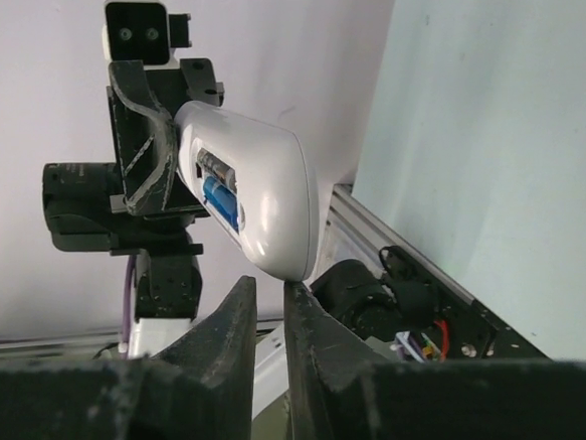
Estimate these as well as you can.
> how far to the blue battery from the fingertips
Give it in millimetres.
37 mm
